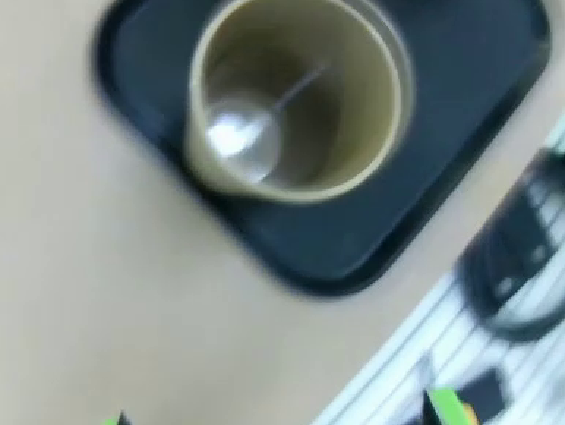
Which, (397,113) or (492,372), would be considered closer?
(397,113)

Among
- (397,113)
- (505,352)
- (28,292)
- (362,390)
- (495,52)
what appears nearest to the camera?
(397,113)

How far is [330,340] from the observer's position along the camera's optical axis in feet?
1.24

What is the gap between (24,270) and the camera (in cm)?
32.2

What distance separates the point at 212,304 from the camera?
0.36m

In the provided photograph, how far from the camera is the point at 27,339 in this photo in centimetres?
32.2

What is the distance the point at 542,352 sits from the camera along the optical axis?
61.4 cm

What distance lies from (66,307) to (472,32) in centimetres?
37.0

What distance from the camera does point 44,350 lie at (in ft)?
1.07

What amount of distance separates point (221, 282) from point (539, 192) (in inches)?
16.58

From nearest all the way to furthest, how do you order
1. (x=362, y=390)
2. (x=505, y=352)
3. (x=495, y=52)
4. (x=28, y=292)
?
(x=28, y=292)
(x=495, y=52)
(x=362, y=390)
(x=505, y=352)

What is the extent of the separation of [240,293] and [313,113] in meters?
0.13

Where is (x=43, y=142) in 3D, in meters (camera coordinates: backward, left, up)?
(-0.324, 0.156, 0.046)

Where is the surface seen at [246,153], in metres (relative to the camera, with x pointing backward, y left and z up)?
(-0.350, 0.023, 0.039)

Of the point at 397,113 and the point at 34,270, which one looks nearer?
the point at 397,113

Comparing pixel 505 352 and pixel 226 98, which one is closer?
pixel 226 98

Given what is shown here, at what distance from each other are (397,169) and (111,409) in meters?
0.27

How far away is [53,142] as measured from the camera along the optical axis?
326mm

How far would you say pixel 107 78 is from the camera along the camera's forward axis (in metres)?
0.33

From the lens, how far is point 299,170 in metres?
0.36

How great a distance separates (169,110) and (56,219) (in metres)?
0.10

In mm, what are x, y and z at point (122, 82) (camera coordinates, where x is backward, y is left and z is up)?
(-334, 105, 86)

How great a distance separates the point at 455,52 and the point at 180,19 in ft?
0.70
